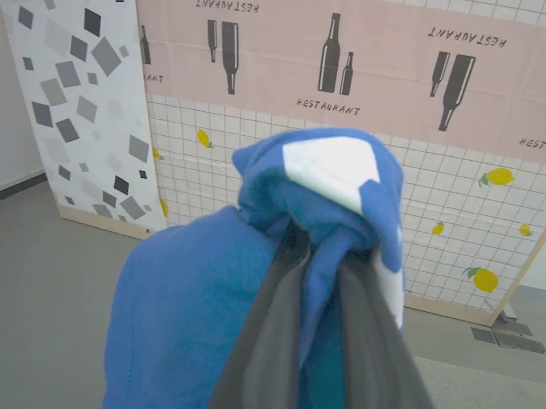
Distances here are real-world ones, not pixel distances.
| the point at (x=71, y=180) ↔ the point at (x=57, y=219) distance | 30 cm |
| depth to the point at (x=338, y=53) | 66 cm |
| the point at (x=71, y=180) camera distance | 119 cm |
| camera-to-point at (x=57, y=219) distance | 136 cm |
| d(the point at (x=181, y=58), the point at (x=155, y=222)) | 63 cm |
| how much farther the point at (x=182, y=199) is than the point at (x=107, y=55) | 19 cm |
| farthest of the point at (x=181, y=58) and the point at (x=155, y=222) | the point at (x=155, y=222) |
